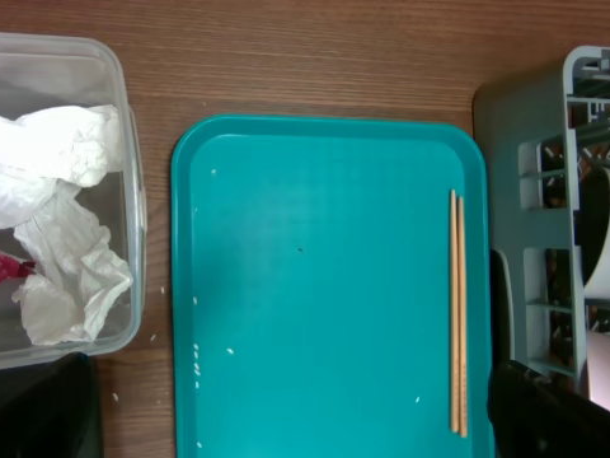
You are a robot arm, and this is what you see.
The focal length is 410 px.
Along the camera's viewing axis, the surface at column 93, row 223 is 11.6in out.
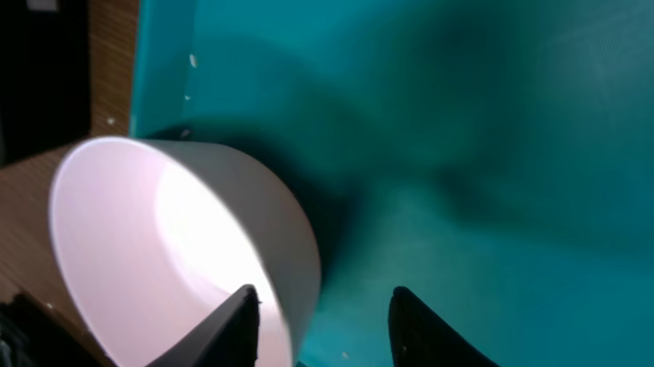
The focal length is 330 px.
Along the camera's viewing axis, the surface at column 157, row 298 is 6.6in out.
